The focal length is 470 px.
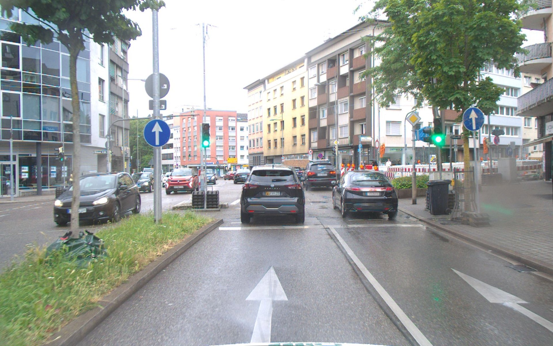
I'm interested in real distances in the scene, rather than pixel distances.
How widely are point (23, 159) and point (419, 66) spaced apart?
33.1m

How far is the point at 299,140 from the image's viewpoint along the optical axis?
71.5 metres

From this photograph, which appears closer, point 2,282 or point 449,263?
point 2,282

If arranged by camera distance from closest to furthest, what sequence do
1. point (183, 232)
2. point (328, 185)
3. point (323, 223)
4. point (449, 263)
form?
point (449, 263) < point (183, 232) < point (323, 223) < point (328, 185)

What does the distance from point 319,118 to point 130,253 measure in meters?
59.3

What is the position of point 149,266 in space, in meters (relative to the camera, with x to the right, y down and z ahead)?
(-1.88, 1.32, 6.67)

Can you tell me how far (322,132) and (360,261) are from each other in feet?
190

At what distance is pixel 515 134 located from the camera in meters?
66.2

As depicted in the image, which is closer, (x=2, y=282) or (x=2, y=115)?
(x=2, y=282)

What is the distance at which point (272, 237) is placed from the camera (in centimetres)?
1073

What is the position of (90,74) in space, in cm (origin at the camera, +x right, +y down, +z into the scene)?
(-1559, -748, 3815)

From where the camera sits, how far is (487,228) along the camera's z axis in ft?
37.3

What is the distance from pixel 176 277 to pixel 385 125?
163 ft

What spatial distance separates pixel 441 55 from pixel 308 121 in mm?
55877

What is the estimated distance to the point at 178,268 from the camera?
7.05m

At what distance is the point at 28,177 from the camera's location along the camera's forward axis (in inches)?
1264

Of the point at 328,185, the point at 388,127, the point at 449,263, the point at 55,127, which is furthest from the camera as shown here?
the point at 388,127

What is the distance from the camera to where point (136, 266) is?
6420 millimetres

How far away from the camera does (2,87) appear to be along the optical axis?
97.8ft

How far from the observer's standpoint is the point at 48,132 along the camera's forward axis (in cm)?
3199

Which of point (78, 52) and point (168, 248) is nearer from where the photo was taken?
point (78, 52)

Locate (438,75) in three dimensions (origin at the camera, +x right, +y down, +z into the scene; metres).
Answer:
(4.71, -2.69, 13.89)

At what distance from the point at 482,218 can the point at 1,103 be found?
96.7ft
